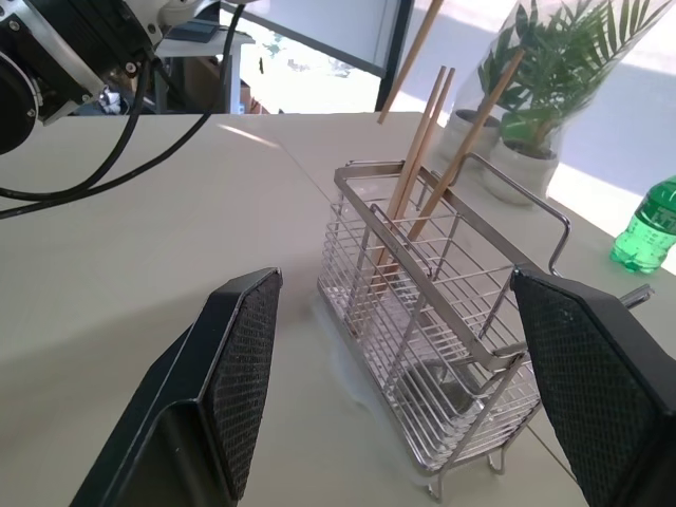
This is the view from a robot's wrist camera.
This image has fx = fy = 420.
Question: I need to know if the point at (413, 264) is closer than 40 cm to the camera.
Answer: yes

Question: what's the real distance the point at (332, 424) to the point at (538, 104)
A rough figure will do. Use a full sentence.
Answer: In the real scene, the point at (332, 424) and the point at (538, 104) are separated by 55 cm, point to point.

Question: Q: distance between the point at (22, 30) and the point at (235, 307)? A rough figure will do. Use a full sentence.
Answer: The Euclidean distance from the point at (22, 30) to the point at (235, 307) measures 24 cm.

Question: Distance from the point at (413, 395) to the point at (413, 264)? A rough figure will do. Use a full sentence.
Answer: The straight-line distance between the point at (413, 264) and the point at (413, 395) is 10 cm.

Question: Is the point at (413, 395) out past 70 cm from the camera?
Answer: no

